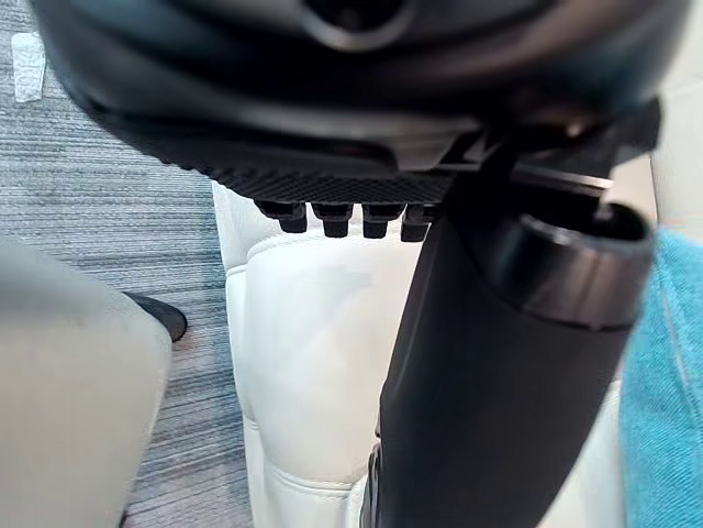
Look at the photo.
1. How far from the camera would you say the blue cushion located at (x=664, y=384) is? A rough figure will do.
223 millimetres
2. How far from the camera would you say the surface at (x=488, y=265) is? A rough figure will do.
51 millimetres
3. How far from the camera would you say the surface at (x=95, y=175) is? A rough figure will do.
507 millimetres
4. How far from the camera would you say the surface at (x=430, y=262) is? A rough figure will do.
61 millimetres
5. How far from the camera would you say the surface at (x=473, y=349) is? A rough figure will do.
54 millimetres
